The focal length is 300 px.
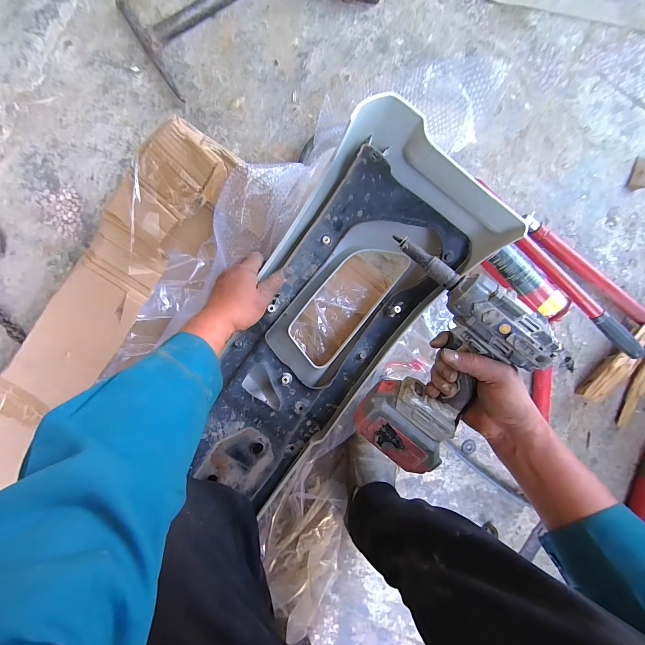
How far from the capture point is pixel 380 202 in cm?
45.5

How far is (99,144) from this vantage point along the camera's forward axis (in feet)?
1.745

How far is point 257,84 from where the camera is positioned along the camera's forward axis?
1.811ft

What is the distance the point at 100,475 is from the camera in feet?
0.681

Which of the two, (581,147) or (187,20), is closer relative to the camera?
(187,20)

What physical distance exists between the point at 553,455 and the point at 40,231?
2.748 ft

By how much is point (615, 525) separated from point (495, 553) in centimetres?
12.0

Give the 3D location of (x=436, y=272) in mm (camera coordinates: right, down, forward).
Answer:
(134, -59, 350)

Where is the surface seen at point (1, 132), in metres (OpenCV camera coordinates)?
(-0.556, -0.329, 0.512)

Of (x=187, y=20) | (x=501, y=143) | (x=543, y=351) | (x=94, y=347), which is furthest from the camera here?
(x=501, y=143)

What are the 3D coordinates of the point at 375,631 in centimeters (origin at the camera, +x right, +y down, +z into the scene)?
(11.0, 63.8, 61.0)

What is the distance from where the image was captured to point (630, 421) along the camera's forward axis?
641mm

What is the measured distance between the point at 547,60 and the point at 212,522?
1041mm

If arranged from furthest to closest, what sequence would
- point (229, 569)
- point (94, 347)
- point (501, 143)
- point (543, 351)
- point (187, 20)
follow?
point (501, 143) → point (187, 20) → point (94, 347) → point (229, 569) → point (543, 351)

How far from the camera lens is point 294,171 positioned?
18.22 inches

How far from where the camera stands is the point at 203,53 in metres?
0.543

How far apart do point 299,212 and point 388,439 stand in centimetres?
36.0

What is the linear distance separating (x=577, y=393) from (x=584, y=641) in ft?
1.823

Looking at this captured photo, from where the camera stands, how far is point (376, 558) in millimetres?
425

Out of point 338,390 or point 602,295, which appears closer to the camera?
point 338,390

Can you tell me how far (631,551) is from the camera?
0.271 m

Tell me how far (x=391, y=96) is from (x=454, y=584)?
0.538 m
